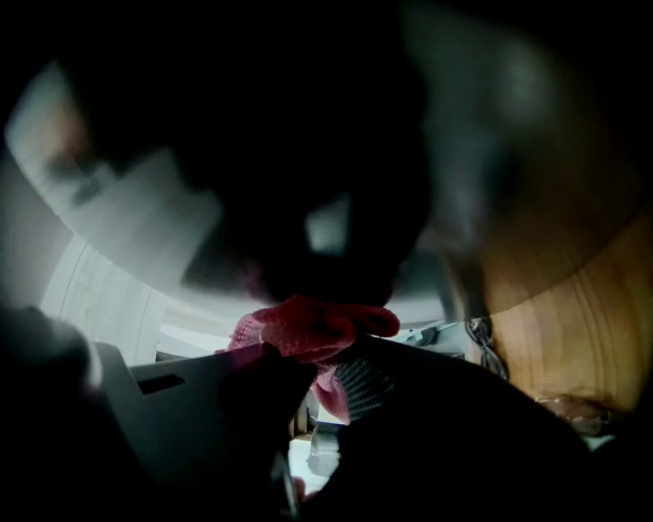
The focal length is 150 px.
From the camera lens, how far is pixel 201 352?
0.808 metres

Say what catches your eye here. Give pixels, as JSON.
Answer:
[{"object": "cloth", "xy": [311, 327]}]
